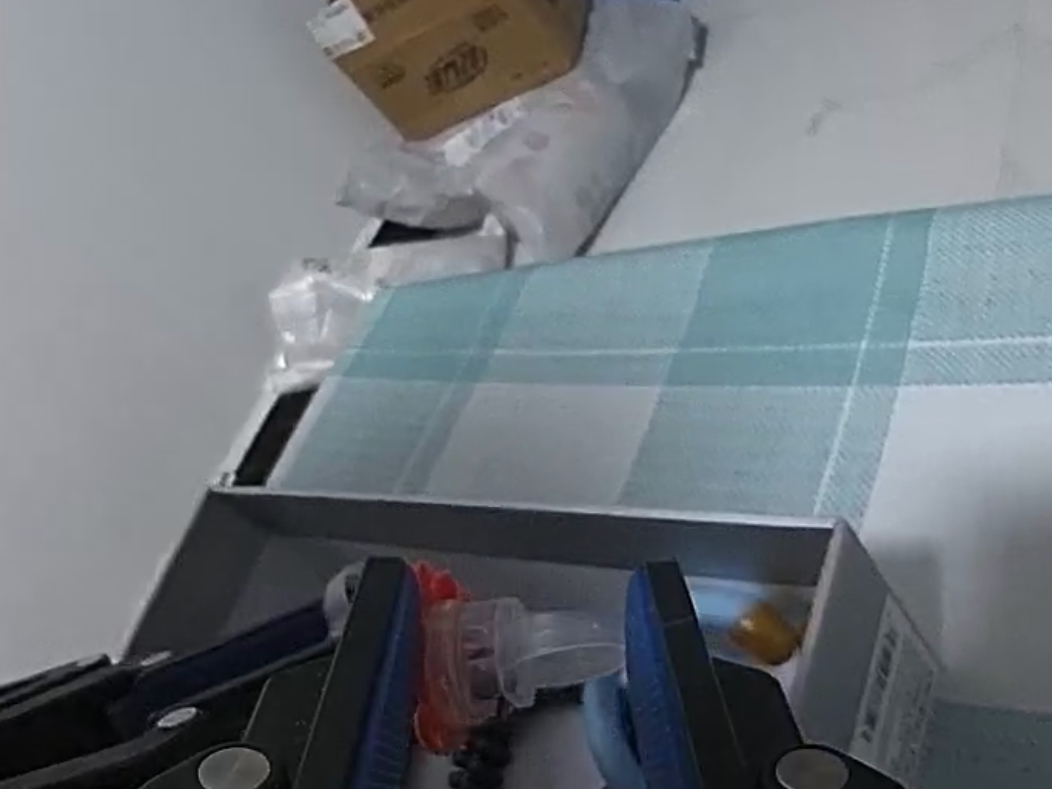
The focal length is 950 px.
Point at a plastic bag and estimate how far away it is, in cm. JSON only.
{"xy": [547, 165], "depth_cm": 100.9}
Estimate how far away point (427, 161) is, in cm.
112.7
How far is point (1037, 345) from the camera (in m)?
0.194
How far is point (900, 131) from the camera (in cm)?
86.9
